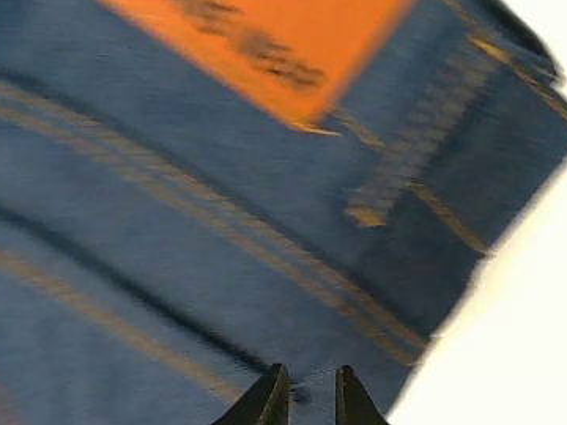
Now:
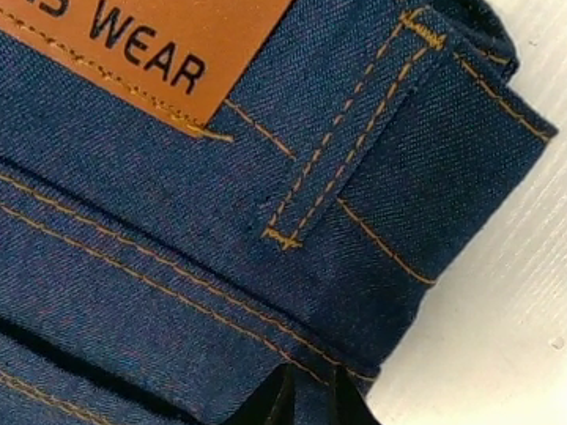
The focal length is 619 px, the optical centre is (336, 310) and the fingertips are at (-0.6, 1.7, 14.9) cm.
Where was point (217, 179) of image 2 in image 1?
[321, 167]
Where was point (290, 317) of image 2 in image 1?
[367, 285]
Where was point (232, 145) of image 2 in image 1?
[336, 139]
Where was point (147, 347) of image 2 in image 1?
[247, 308]
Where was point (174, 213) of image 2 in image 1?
[283, 194]
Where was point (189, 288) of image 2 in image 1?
[287, 258]
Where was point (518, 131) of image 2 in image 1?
[563, 125]
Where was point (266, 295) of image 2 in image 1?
[350, 265]
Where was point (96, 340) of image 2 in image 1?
[206, 301]
